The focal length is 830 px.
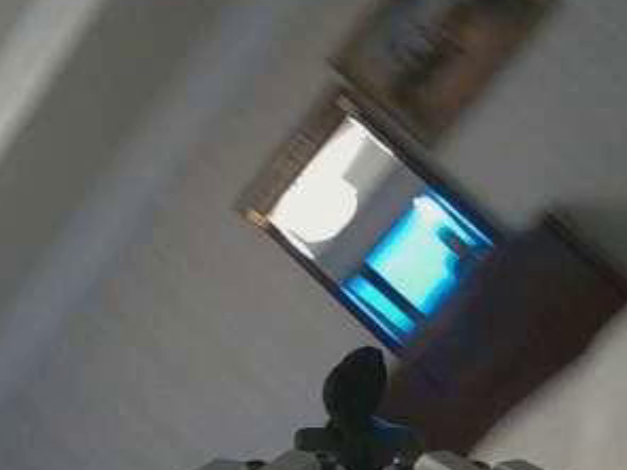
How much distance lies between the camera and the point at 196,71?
3.619 metres

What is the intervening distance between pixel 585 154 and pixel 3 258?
2465 mm

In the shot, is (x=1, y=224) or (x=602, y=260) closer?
(x=602, y=260)

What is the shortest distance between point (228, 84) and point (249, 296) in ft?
3.146

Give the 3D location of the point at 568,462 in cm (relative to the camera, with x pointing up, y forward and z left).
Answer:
(-27.1, 97.8, -30.2)

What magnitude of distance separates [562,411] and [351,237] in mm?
2378

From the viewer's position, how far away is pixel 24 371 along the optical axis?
4.167 metres

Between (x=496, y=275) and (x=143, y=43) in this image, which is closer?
(x=496, y=275)

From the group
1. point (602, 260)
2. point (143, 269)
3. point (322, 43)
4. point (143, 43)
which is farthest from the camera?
point (143, 269)

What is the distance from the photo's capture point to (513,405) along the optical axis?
2.955m

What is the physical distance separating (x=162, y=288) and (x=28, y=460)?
1.221 m

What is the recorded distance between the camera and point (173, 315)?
3.898 metres

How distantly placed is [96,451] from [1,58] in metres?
2.118

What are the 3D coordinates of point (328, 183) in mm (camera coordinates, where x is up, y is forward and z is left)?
(218, 3597, -63)

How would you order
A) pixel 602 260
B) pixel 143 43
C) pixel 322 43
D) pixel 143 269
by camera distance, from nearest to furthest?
pixel 602 260 < pixel 143 43 < pixel 322 43 < pixel 143 269

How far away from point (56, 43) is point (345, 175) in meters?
1.325

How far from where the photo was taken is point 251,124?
370.7 cm

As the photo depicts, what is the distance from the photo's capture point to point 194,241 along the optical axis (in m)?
3.836

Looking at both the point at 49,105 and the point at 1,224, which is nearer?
the point at 49,105

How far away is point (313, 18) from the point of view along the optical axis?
3.586m

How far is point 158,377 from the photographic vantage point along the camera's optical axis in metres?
3.949

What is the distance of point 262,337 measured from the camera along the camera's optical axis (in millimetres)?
3763

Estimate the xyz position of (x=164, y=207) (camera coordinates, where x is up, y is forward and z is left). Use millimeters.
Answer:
(126, 3870, 693)
